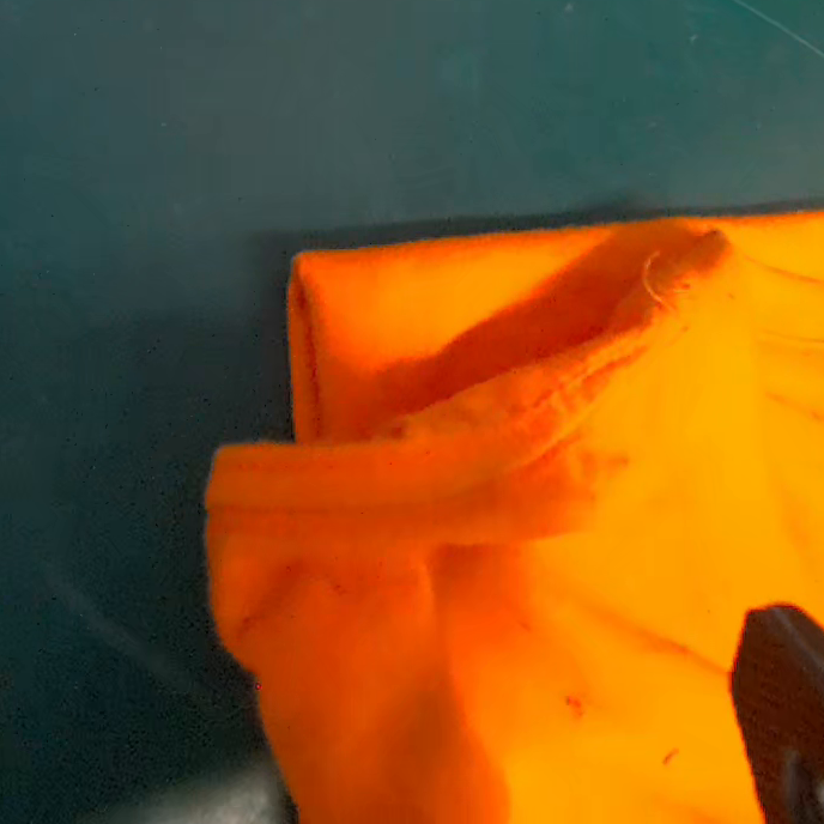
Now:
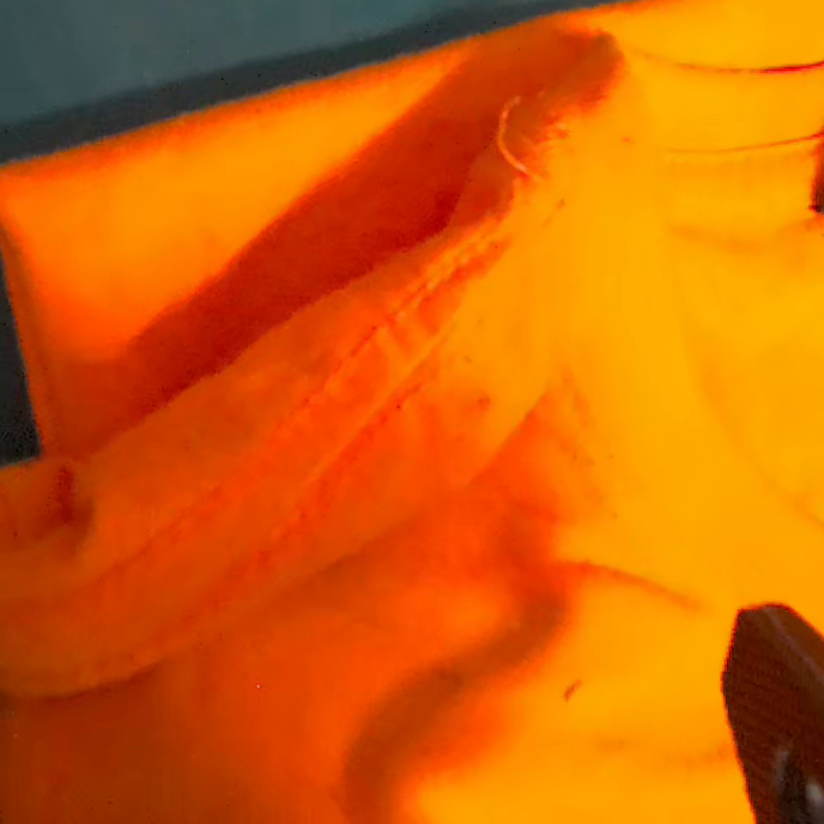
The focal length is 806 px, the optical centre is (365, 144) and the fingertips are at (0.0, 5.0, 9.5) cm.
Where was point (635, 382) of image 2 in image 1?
[729, 499]
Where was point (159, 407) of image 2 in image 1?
[389, 426]
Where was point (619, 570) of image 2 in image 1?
[709, 648]
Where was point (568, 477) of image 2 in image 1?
[672, 558]
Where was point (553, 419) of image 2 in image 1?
[673, 502]
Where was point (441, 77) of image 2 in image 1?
[595, 244]
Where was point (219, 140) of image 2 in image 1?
[445, 260]
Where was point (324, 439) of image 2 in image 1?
[513, 455]
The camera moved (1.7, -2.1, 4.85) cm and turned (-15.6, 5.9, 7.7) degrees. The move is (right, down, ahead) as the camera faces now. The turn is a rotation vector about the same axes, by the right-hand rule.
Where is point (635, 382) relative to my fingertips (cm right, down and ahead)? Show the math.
Same point in image 1: (729, 499)
Lens distortion: small, but non-square pixels can throw off triangulation
Depth ≈ 11.3 cm
Right of the camera ≈ 3.8 cm
Down from the camera ≈ 3.1 cm
Offset = (right, down, depth) - fingertips = (3.8, 3.1, 11.3) - (0.0, 5.0, 9.5) = (3.8, -1.9, 1.8) cm
Between the fingers? no
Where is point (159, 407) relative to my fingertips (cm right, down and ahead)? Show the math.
Same point in image 1: (389, 426)
Lens distortion: small
With the camera's turn undone = (389, 426) rotated by (15.6, -5.9, -7.7) degrees = (328, 196)
Shift in y = 196 - 407 = -211 px
Pixels from centre = 196 - 144 = 52 px
Depth = (focal length * move down - pixels from centre * move ahead) / shift = (806 * (-2.1) - 52 * 4.85) / (-211) = (-1692.6 - 252.2) / (-211) = -1944.8 / (-211) = 9.2 cm
Right of the camera ≈ -2.3 cm
Down from the camera ≈ 2.8 cm
Offset = (right, down, depth) - fingertips = (-2.3, 2.8, 9.2) - (0.0, 5.0, 9.5) = (-2.3, -2.2, -0.3) cm
Between the fingers? no
